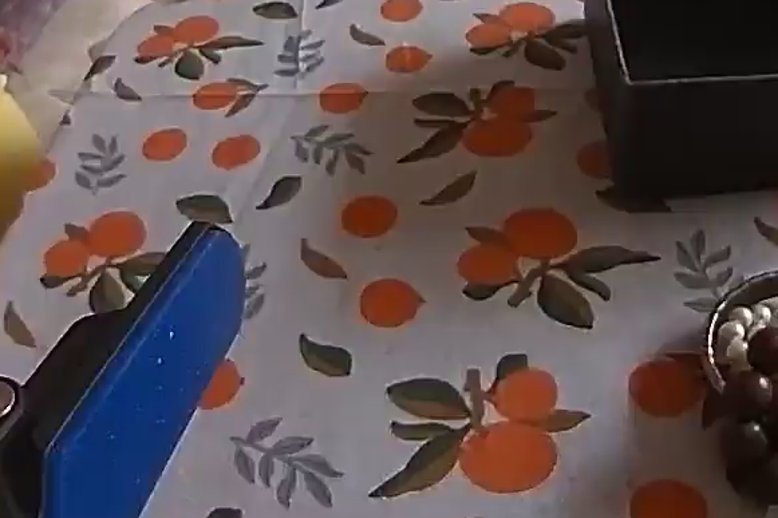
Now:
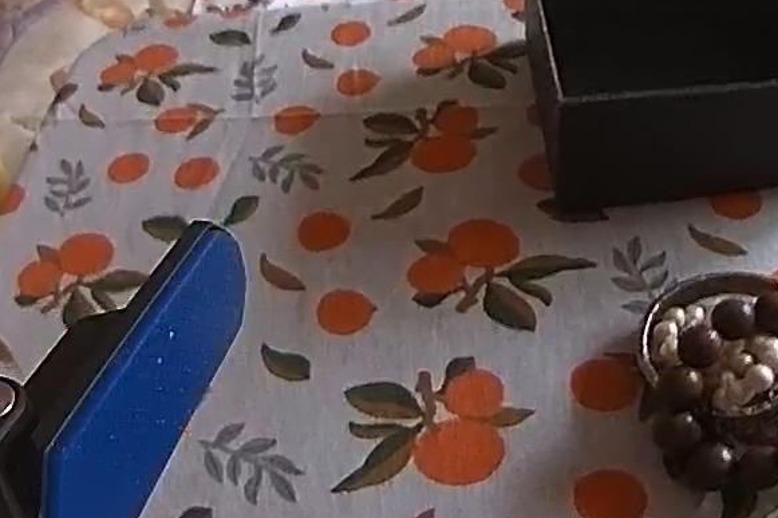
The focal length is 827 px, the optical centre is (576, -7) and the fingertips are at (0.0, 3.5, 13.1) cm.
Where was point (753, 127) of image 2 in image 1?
out of view
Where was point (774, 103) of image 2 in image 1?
out of view
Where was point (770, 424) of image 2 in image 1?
out of view
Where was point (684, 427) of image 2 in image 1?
[751, 436]
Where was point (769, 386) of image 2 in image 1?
out of view
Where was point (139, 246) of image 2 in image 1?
[172, 228]
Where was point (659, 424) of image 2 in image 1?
[724, 432]
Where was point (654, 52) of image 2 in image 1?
[720, 34]
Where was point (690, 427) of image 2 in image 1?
[756, 436]
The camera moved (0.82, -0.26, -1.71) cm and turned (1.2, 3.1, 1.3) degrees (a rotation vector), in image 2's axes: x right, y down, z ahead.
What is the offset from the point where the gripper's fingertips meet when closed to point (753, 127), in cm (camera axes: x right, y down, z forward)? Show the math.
Match in image 1: out of view, so can't triangulate
Depth ≈ 30.3 cm
Right of the camera ≈ 6.7 cm
Down from the camera ≈ 5.0 cm
Offset = (right, down, depth) - fingertips = (6.7, 5.0, 30.3) - (0.0, 3.5, 13.1) = (6.7, 1.5, 17.2) cm
Would the fingertips close on that exact spot? no
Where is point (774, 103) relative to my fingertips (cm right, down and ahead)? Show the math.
Match in image 1: out of view, so can't triangulate
Depth ≈ 29.8 cm
Right of the camera ≈ 7.3 cm
Down from the camera ≈ 4.1 cm
Offset = (right, down, depth) - fingertips = (7.3, 4.1, 29.8) - (0.0, 3.5, 13.1) = (7.3, 0.6, 16.7) cm
Would the fingertips close on that exact spot? no
